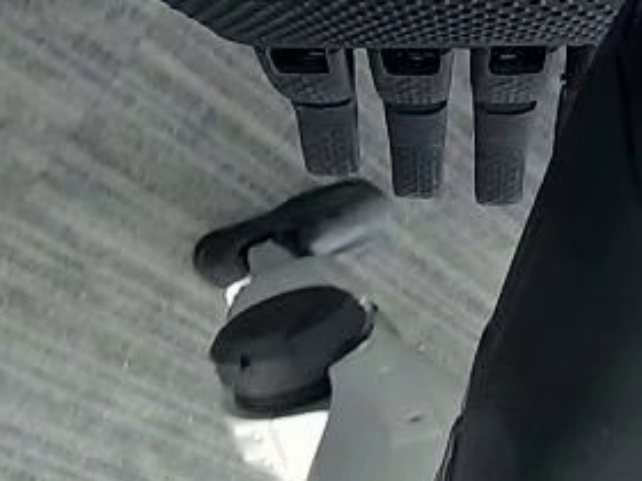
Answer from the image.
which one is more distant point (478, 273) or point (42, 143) point (478, 273)
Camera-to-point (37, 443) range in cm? 74.2 centimeters
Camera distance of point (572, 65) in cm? 12.0 centimeters
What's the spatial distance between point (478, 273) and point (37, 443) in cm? 46.0 centimeters
